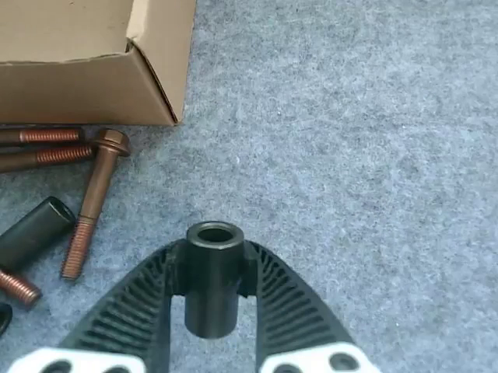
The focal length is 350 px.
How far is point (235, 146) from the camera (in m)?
0.18
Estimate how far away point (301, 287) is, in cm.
9.8
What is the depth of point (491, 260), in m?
0.16
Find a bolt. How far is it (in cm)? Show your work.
Pixel: (113, 143)
Edge pixels: (79, 276), (115, 131)
Size in the image = sqrt((115 - 79)**2 + (276 - 131)**2) = 149 px
Actual size ~ 7.1 cm
Depth = focal length * actual size / size in the image = 350 * 7.1 / 149 = 16.7 cm
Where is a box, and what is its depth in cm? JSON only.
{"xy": [83, 61], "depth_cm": 13.1}
